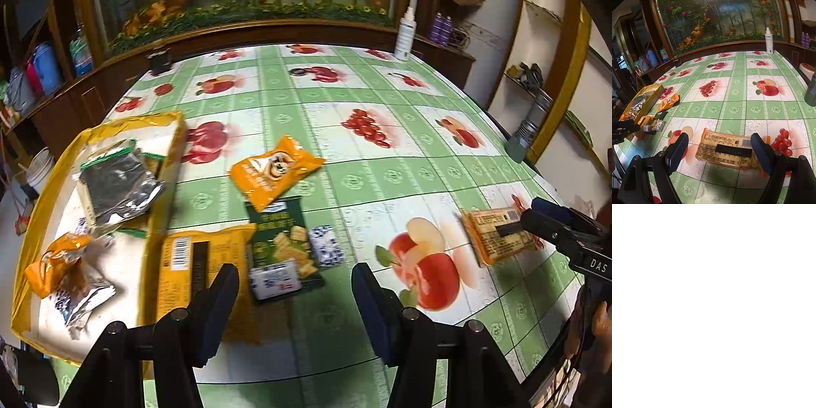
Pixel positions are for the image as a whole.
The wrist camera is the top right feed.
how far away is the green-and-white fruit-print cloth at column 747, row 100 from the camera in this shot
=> about 23.3 centimeters
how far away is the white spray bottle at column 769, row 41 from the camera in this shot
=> about 41.1 centimeters
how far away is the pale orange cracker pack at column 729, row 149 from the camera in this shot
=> about 13.7 centimeters
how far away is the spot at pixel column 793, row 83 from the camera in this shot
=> about 23.5 centimeters
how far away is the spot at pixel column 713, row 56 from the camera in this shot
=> about 60.9 centimeters
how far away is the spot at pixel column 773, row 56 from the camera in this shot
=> about 42.3 centimeters
